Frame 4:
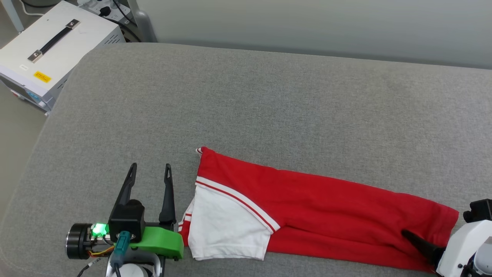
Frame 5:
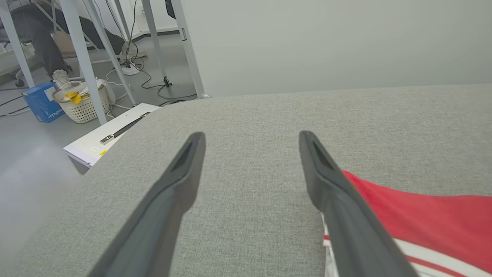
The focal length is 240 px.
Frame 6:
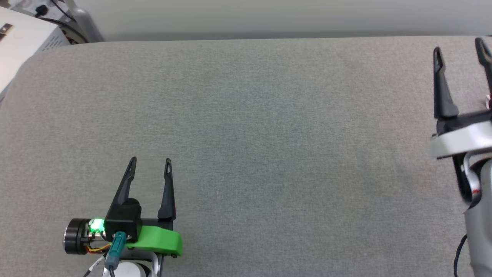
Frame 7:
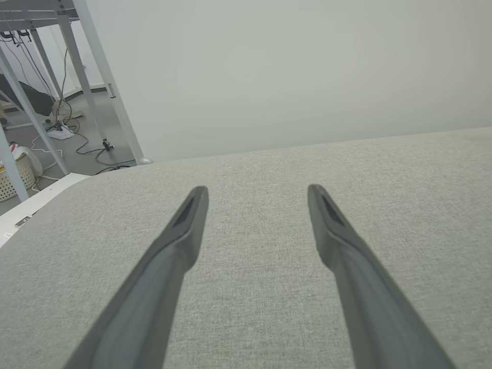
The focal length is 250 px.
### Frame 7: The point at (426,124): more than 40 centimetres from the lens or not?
Yes.

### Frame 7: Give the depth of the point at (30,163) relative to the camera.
About 113.8 centimetres.

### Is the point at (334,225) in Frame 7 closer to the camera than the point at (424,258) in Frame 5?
Yes.

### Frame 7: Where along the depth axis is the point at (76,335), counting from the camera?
About 18.9 centimetres.

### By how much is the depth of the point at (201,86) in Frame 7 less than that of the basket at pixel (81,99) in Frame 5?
66.4 centimetres.

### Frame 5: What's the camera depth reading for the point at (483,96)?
About 32.0 centimetres.

